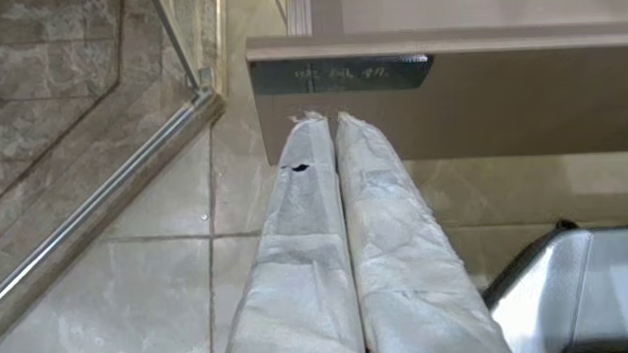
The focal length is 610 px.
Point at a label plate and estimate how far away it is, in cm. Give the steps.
Position in the image: (341, 74)
Endpoints: (251, 78), (430, 71)
Span in pixels = √((430 - 251)² + (78 - 71)²) = 179 px
Actual span ≈ 9.7 cm
Depth = focal length · actual span / span in pixels = 610 · 9.7 / 179 = 33.1 cm
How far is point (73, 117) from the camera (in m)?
0.731
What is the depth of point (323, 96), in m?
0.347
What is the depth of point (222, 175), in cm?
73.2
